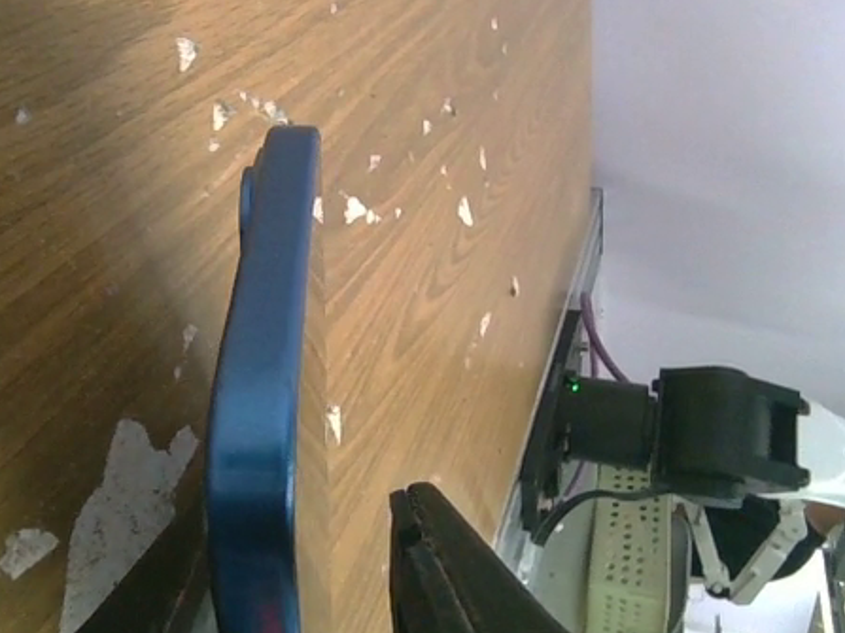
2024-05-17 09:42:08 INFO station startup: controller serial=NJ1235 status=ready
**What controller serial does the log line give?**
The controller serial in the log line is NJ1235.

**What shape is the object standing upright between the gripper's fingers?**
A thin slab with rounded corners

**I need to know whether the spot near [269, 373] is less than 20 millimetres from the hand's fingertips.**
no

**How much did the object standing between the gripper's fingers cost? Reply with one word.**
Unknown

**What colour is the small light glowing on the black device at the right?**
Bright green

